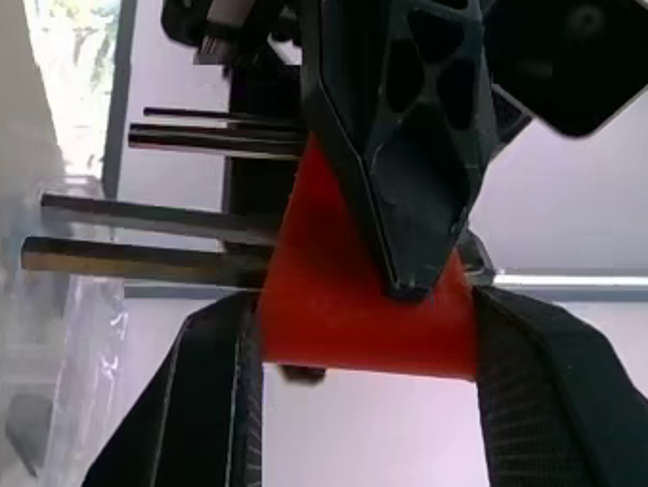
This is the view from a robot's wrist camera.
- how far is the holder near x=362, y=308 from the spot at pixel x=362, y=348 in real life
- about 0.5 cm
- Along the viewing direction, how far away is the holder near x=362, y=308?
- about 9.8 cm
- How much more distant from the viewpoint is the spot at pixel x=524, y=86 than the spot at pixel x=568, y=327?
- about 8.3 cm
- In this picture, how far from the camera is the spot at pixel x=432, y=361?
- about 9.7 cm
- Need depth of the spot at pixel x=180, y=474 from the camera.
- about 6.4 cm
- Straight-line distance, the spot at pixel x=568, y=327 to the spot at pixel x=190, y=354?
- about 4.0 cm
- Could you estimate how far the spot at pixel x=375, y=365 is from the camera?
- about 9.8 cm
